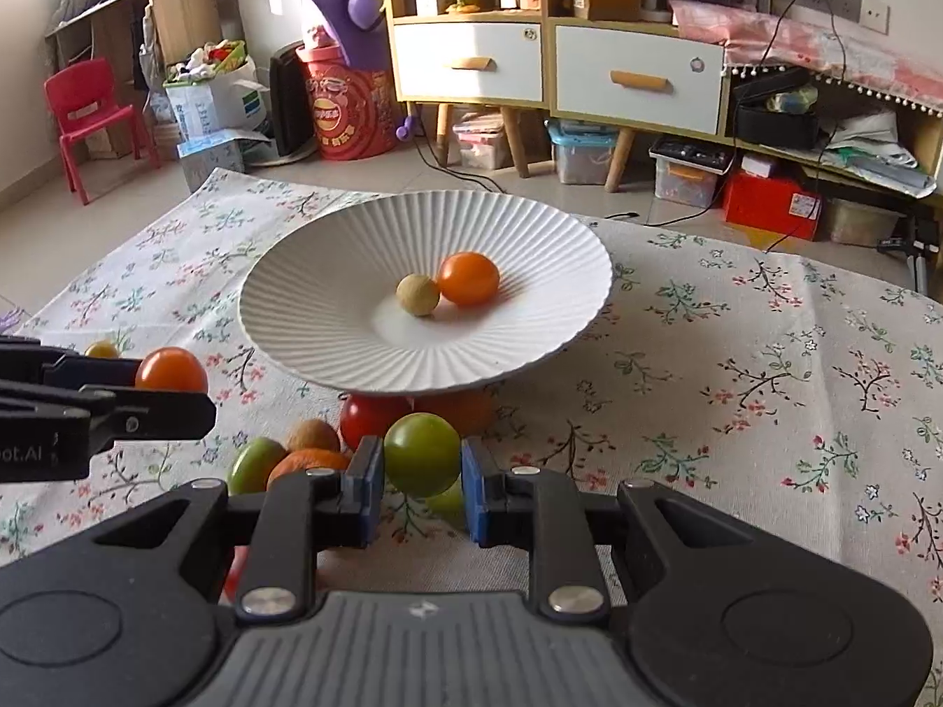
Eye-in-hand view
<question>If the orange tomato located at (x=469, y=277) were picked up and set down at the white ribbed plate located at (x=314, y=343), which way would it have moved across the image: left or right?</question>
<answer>Left</answer>
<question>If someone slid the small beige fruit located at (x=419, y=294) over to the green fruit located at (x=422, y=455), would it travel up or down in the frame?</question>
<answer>Down</answer>
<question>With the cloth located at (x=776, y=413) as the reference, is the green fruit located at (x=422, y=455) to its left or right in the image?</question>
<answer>Left</answer>
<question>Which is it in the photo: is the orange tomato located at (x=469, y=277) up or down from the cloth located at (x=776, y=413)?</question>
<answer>Up</answer>
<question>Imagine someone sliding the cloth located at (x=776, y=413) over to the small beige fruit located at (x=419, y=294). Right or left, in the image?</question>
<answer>Left</answer>
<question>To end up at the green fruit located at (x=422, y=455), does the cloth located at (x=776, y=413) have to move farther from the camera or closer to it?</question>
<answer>Closer</answer>
